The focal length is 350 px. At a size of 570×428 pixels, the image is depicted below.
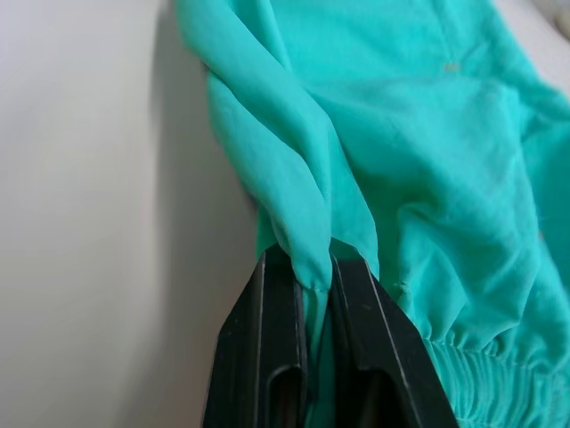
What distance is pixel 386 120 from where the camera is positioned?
0.115m

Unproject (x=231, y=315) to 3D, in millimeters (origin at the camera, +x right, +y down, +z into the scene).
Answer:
(-10, 18, 62)

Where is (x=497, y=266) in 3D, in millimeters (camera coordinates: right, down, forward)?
(70, 18, 114)

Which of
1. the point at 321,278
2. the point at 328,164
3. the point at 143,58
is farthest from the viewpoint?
the point at 143,58

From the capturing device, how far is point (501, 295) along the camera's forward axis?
11.5 cm

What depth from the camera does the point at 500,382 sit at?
113 millimetres

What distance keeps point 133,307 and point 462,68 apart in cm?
18.7

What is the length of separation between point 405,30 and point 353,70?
0.047 m

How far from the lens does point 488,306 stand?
115 mm

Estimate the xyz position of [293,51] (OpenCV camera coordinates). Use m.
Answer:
(0.003, -0.063, 0.137)

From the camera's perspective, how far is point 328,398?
64mm

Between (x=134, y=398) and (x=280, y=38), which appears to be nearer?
(x=134, y=398)

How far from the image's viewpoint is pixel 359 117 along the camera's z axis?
0.116 metres

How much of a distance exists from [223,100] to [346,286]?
2.58 inches

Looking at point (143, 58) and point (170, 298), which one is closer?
point (170, 298)

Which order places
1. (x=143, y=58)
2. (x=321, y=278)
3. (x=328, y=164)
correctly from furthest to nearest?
(x=143, y=58)
(x=328, y=164)
(x=321, y=278)

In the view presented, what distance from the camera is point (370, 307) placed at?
0.064 metres

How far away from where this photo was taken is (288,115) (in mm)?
97

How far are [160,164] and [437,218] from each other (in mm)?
95

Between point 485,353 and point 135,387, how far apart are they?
109 millimetres

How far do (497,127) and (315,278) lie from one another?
13.0cm

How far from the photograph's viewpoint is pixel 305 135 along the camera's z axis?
0.096 meters
